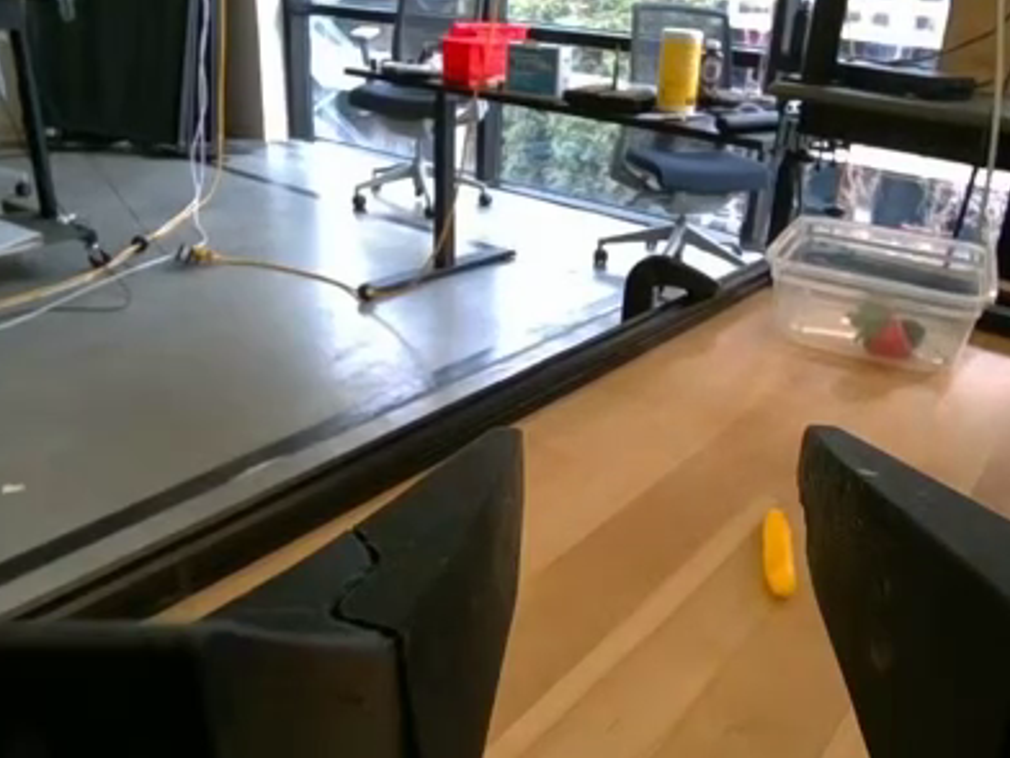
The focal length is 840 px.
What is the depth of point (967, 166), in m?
1.034
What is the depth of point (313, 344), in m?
2.594
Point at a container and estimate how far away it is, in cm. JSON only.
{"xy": [882, 290], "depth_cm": 60.1}
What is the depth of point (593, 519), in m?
0.423
